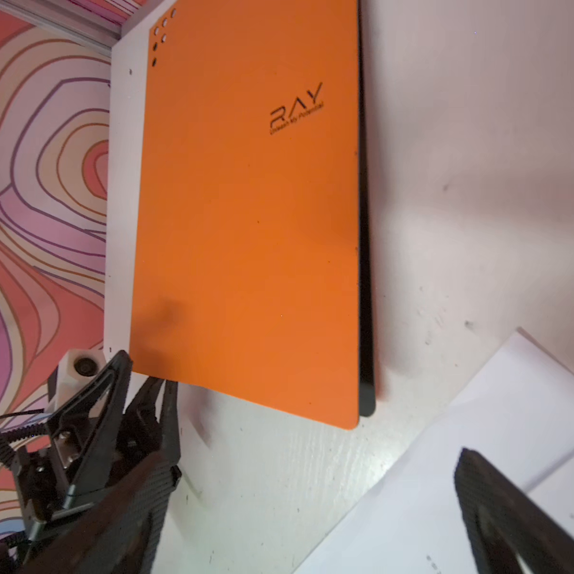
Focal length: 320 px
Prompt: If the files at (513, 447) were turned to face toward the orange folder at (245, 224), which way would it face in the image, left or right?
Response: Left

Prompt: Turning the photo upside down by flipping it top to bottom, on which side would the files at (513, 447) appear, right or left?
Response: Right

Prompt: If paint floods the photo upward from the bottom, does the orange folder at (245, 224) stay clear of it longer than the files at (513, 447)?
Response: Yes

